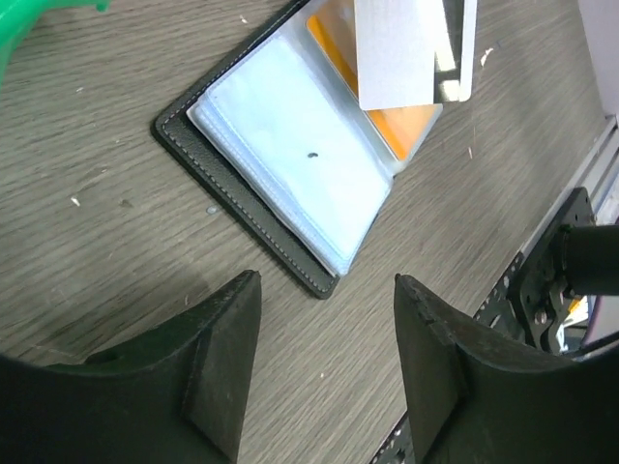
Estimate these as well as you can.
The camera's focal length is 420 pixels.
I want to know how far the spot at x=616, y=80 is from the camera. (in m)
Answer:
About 0.517 m
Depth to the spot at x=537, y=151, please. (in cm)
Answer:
About 37.2 cm
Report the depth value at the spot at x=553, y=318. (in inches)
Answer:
About 13.3 in
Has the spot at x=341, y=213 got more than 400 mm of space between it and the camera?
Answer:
Nope
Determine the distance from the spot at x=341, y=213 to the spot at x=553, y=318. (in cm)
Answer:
About 25.3 cm
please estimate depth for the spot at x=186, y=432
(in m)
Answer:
About 0.074 m
